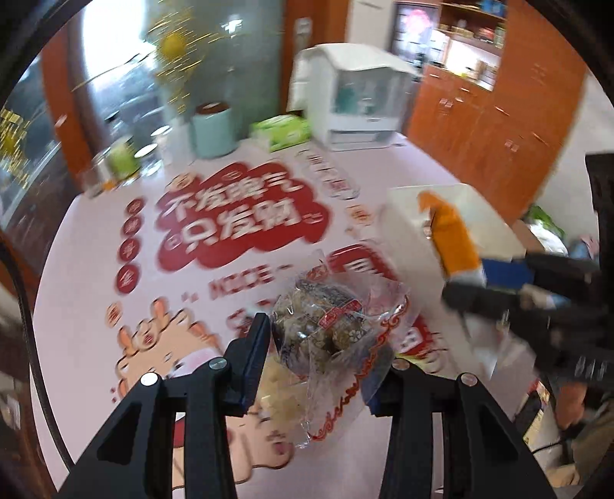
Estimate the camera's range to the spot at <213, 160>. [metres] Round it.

0.51 m

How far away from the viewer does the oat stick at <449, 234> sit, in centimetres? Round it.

13 cm

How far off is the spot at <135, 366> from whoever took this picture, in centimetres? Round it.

22 cm

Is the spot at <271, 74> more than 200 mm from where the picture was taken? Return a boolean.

True

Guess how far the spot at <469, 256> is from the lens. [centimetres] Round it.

13 cm

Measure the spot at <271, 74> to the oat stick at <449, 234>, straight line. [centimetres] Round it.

64 cm

